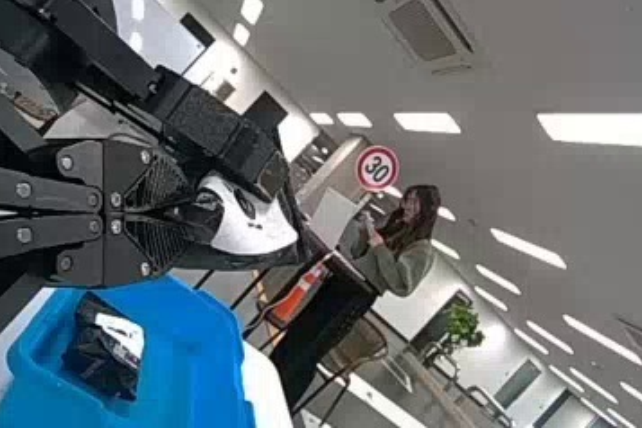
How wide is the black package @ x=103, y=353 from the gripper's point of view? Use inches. 2.8 inches.
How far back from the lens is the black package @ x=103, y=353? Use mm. 383 millimeters.
